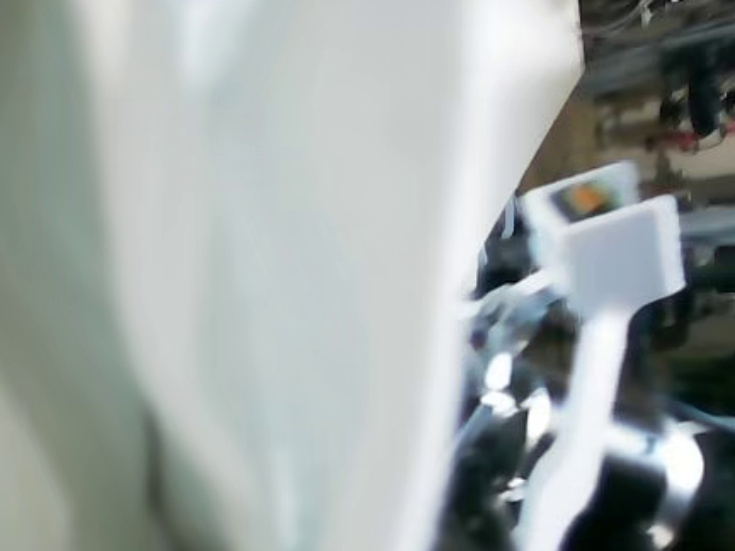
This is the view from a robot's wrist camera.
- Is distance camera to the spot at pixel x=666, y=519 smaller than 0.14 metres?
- no
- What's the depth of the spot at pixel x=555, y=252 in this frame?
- approx. 0.30 metres
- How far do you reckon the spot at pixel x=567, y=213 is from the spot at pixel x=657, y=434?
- approx. 0.08 metres
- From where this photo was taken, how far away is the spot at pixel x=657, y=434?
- approx. 0.32 metres
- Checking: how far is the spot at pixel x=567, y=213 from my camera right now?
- approx. 0.30 metres
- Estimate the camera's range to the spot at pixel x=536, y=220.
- approx. 0.30 metres
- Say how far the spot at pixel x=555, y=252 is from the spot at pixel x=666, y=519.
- approx. 0.10 metres
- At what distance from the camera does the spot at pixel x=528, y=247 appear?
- approx. 0.30 metres
